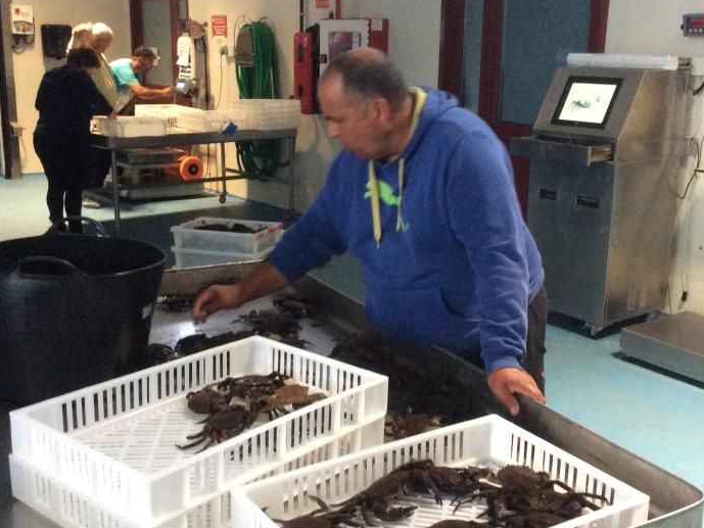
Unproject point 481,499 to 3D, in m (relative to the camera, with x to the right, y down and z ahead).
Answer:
(0.20, 0.37, 1.30)

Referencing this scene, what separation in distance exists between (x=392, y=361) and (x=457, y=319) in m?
0.18

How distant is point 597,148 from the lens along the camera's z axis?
4.15m

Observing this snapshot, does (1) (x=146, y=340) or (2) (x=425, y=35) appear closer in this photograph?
(1) (x=146, y=340)

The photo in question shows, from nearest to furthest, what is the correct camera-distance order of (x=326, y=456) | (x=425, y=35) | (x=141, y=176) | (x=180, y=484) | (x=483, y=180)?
1. (x=180, y=484)
2. (x=326, y=456)
3. (x=483, y=180)
4. (x=425, y=35)
5. (x=141, y=176)

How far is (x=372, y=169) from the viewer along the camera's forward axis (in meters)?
1.92

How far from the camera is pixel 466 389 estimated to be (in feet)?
5.58

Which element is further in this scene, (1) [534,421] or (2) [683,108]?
(2) [683,108]

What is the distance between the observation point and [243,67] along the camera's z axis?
7.68m

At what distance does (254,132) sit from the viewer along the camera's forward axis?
22.3 feet

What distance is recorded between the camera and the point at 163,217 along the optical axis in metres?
7.22

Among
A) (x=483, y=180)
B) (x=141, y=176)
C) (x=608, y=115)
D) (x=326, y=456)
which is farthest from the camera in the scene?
(x=141, y=176)

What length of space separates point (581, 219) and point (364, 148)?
2906 millimetres

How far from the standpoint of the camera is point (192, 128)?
6.66 meters

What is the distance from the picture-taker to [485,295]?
170 cm

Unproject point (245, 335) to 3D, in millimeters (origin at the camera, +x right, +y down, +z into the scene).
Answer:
(-251, 169, 1987)

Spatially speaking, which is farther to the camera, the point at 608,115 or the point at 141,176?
the point at 141,176

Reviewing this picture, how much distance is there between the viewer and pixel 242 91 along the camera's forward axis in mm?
7776

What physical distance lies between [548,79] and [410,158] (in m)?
3.67

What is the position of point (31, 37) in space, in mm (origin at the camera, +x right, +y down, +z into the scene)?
(-3323, -2354, 8734)

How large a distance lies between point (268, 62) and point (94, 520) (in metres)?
6.61

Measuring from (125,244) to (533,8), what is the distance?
4.00 meters

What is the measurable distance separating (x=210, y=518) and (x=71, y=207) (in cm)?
525
